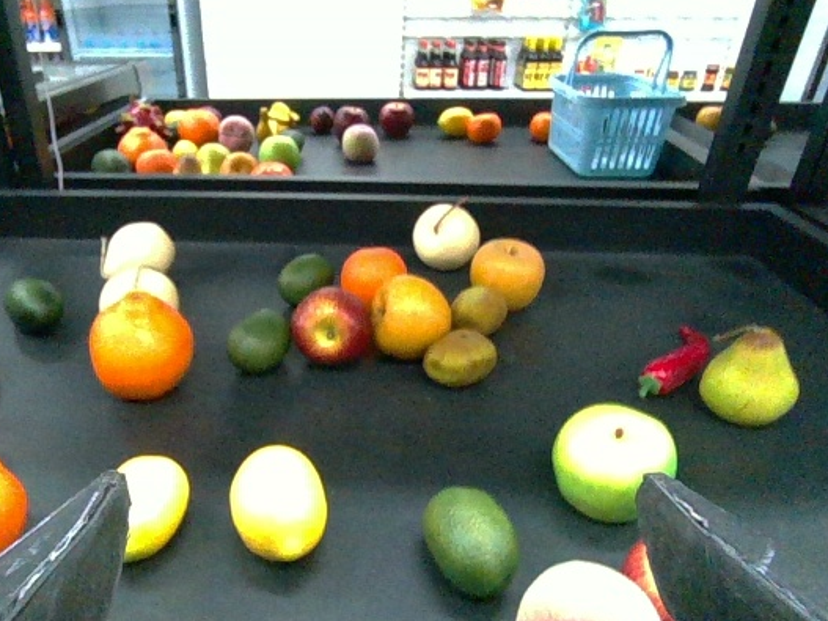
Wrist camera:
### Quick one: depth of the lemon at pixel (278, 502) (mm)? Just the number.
427

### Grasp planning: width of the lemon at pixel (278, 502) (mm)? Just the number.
69

